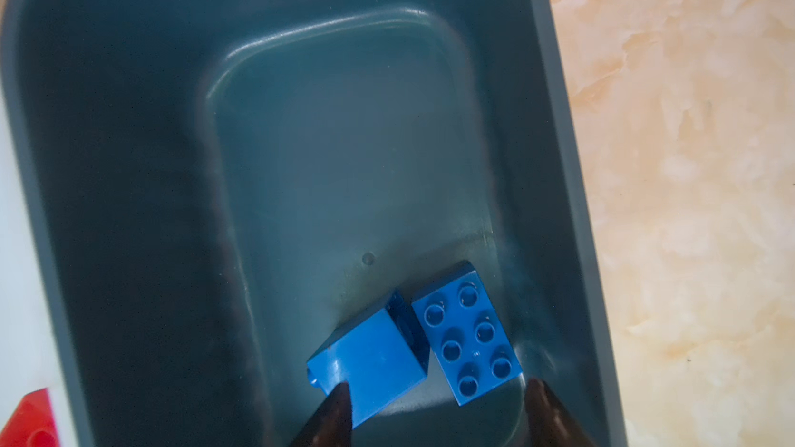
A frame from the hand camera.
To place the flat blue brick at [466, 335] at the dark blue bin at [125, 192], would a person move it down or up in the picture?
up
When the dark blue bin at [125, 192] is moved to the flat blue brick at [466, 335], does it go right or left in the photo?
right
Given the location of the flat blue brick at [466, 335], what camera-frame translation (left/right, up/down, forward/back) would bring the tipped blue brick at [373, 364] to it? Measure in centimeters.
right: 3.8 centimetres / up: 0.7 centimetres / forward: 1.2 centimetres
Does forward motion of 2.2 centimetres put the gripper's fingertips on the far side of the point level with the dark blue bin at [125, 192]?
no
